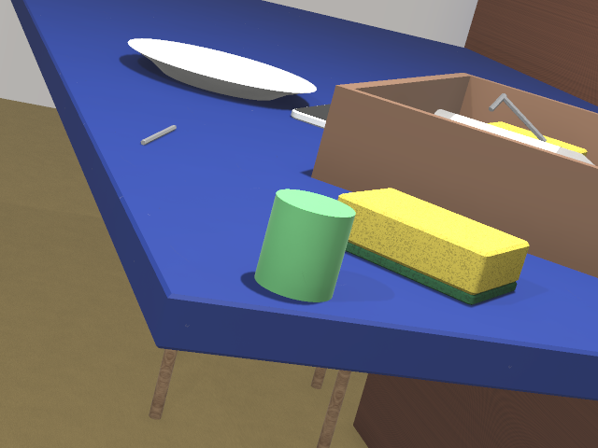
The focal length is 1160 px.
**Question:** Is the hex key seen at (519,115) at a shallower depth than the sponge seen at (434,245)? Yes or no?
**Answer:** No

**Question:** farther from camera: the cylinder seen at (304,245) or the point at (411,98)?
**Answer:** The more distant is the point at (411,98).

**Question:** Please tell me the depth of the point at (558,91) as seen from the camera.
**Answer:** Looks like 212 cm.

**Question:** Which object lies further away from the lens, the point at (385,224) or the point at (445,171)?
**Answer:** The point at (445,171) is farther.

